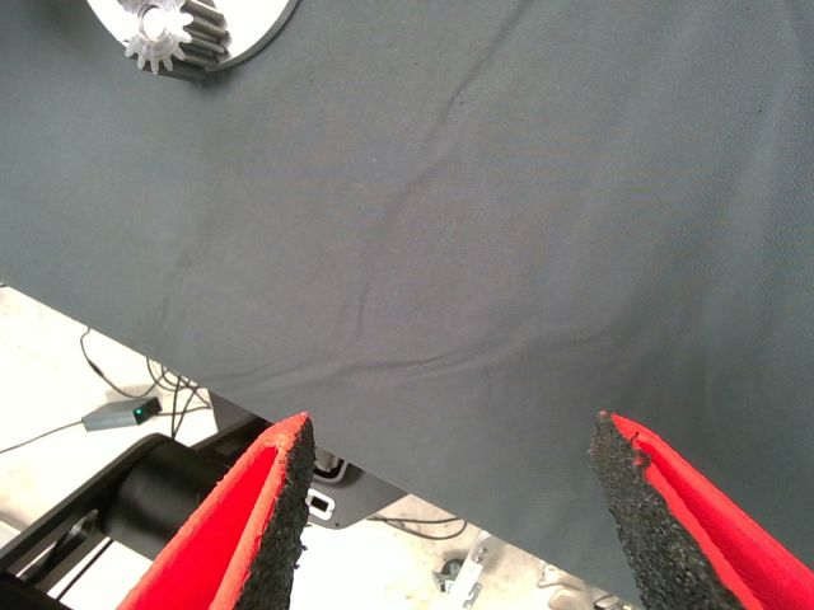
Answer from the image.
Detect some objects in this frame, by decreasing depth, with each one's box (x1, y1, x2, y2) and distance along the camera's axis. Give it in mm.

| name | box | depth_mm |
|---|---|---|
| black power adapter | [81, 396, 162, 431] | 1500 |
| silver metal gear | [118, 0, 228, 78] | 221 |

